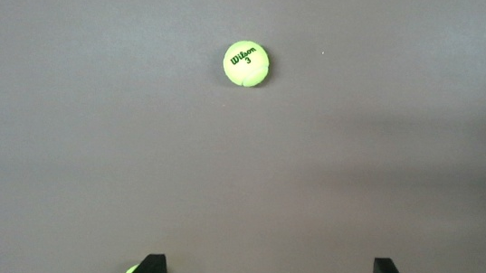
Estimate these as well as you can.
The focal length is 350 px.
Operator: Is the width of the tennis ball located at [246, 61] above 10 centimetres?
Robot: no
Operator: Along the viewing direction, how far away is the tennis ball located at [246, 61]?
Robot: approximately 20.2 inches
